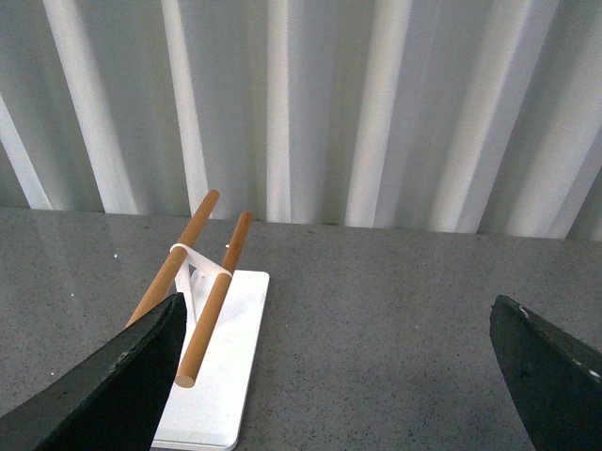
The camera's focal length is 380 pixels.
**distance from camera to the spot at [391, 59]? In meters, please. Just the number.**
0.523

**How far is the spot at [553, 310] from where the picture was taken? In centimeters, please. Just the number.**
51.9

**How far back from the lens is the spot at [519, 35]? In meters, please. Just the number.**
0.497

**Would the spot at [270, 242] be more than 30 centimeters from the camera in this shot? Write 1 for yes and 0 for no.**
1

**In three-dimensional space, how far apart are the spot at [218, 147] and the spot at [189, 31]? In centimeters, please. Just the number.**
17.6

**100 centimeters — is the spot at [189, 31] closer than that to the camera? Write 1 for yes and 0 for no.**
1

